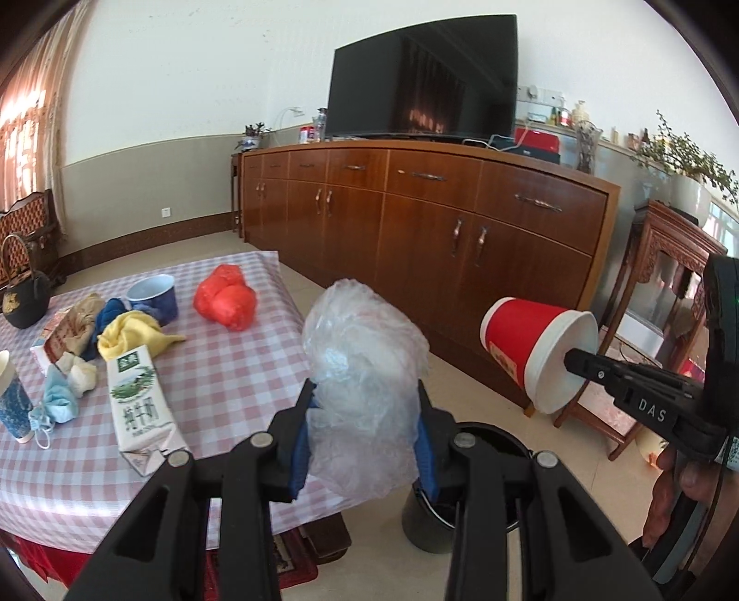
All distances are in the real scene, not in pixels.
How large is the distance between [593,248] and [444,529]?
2.381 feet

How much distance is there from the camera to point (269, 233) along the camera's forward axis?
71.65 inches

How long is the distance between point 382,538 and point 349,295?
0.606 metres

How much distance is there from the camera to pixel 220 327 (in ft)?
1.096

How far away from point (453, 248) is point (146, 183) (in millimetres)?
2539

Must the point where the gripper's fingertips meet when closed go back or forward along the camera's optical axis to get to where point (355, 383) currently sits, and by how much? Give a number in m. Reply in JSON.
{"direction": "back", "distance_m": 0.033}

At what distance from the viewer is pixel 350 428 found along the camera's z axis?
0.297ft

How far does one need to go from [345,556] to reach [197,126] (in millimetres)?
2984

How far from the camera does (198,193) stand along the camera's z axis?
214.6cm

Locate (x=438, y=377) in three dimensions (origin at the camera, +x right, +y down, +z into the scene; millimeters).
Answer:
(277, 223, 970)

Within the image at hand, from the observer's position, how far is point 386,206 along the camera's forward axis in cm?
102.3

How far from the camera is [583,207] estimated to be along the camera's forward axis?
52.3 cm

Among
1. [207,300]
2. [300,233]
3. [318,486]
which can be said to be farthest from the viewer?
[300,233]

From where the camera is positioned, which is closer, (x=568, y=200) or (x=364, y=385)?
(x=364, y=385)

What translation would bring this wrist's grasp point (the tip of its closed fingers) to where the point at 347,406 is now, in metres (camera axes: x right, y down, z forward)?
(-0.004, -0.003, -0.037)

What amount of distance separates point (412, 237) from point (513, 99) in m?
0.710

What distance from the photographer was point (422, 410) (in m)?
0.093

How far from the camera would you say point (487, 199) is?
0.730 m

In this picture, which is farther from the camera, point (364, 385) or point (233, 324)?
point (233, 324)

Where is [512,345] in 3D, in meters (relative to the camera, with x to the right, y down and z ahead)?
(0.102, 0.020, 0.170)

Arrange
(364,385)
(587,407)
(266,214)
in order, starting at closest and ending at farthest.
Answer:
(364,385) → (587,407) → (266,214)

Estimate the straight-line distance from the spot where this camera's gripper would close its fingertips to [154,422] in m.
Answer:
0.159

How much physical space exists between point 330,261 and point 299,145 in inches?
26.41

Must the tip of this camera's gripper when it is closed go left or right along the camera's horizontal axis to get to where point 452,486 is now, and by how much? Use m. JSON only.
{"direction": "right", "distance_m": 0.024}

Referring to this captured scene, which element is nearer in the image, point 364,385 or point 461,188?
point 364,385

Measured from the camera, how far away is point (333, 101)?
54.19 inches

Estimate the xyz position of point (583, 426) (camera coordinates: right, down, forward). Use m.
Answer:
(0.818, 0.407, 0.740)
